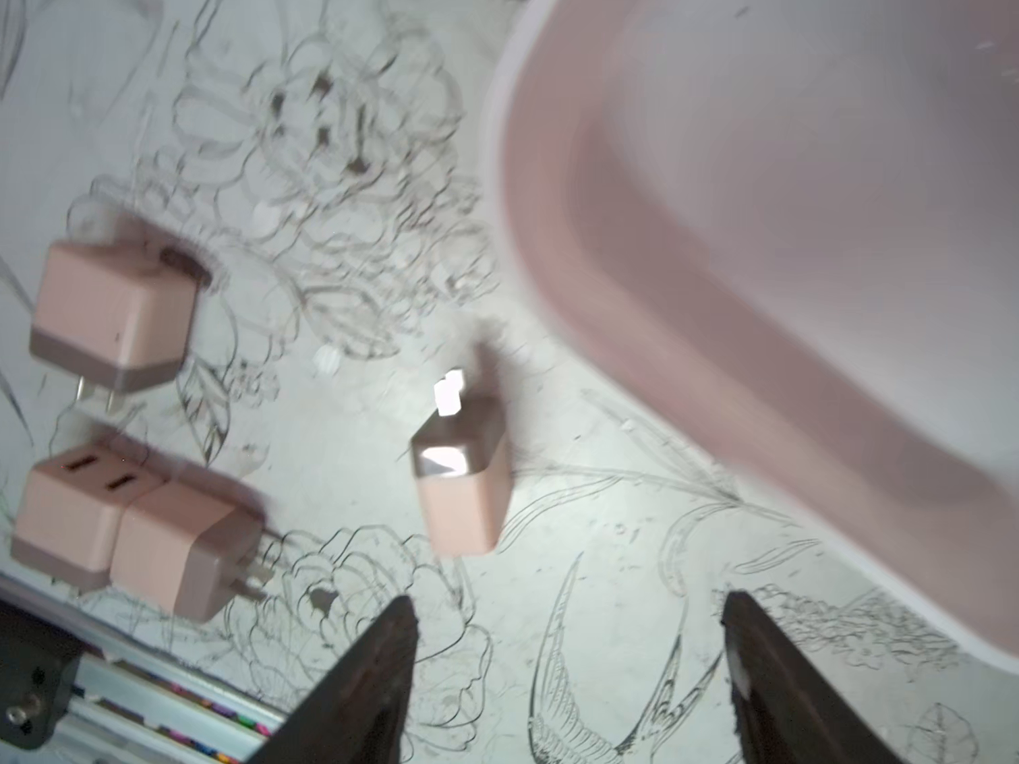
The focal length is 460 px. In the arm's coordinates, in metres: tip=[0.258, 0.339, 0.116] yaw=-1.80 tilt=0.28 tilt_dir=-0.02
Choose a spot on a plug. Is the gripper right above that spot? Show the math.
Plug: at (79, 488)
Going straight down, the gripper lands at: (588, 440)
Offset right in the picture ~ -0.211 m
Offset up in the picture ~ -0.017 m
Picture right, in the arm's axes = (cos(yaw), sin(yaw)) = (cos(-1.80), sin(-1.80)) = (-0.227, -0.974)
Picture up, in the arm's axes = (-sin(yaw), cos(yaw)) = (0.974, -0.227)
Move = offset right * picture right + offset up * picture up = -0.211 * (-0.227, -0.974) + (-0.017) * (0.974, -0.227) = (0.031, 0.209) m
Goal = tip + move = (0.258, 0.339) + (0.031, 0.209) = (0.289, 0.548) m
Distance to move = sqrt(0.031**2 + 0.209**2) = 0.211 m
Lined up (within 0.02 m)? 0.211 >= 0.02, so no
